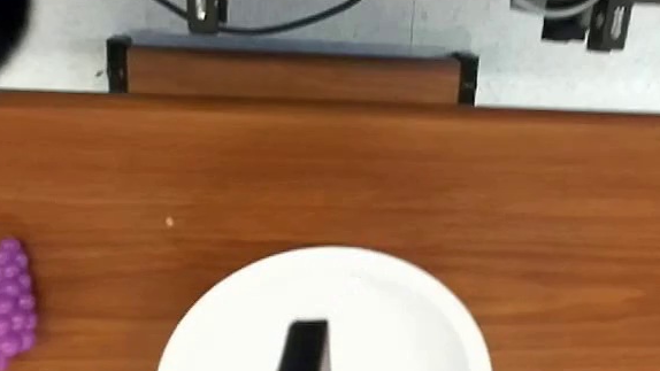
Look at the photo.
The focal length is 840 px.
Q: Compute the depth of the bowl seen at x=392, y=354 in camera coordinates. I need it in millimeters. Just the number.
A: 572
Q: Point x=28, y=349 and point x=68, y=70: which one is nearer to the camera?
A: point x=28, y=349
Q: Camera distance of point x=501, y=223, in millimeters? Just the number.
A: 556
Q: What's the camera depth reading for point x=117, y=161, in millimeters? Just the number.
A: 535
